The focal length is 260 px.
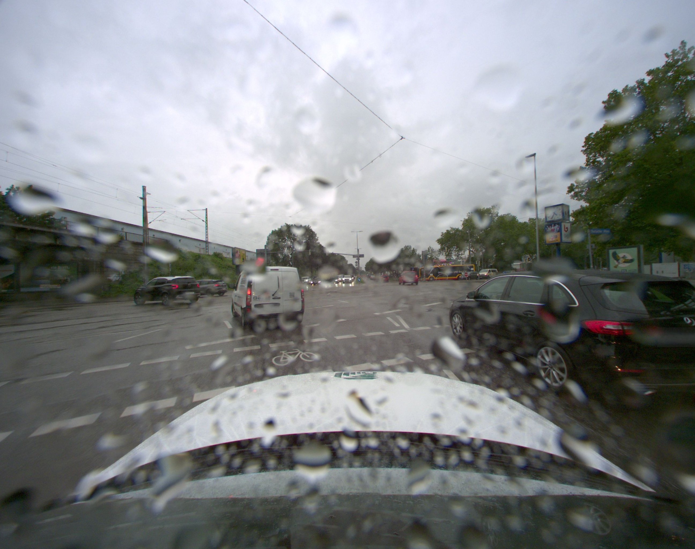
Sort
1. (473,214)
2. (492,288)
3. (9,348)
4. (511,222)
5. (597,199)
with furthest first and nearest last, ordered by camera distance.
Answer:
(473,214), (511,222), (597,199), (9,348), (492,288)

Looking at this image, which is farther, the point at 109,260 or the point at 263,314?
the point at 109,260

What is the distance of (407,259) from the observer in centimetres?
7376

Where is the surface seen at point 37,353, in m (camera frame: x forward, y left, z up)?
(5.75, 6.95, -1.76)

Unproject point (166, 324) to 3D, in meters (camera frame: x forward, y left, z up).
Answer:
(8.92, 6.37, -1.73)

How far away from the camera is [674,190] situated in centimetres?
1968

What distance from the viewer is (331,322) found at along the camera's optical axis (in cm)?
805

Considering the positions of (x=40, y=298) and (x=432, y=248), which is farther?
(x=432, y=248)

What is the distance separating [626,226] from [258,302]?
95.8 feet

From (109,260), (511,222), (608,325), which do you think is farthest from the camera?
(511,222)

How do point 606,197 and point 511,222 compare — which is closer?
point 606,197

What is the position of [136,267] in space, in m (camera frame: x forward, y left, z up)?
(31.74, 26.31, 0.62)

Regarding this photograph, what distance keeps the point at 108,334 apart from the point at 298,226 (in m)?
49.6

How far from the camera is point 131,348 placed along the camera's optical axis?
19.2 ft

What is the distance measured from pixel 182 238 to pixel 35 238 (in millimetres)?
61891

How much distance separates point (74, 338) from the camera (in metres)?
6.96

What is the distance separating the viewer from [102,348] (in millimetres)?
5874

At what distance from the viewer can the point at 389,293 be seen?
56.3ft

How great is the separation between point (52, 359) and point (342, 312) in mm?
7378

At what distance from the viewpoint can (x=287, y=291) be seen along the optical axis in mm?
7234

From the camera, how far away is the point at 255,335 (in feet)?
22.1

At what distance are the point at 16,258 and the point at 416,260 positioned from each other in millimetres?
69564

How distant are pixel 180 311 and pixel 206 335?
7025 millimetres
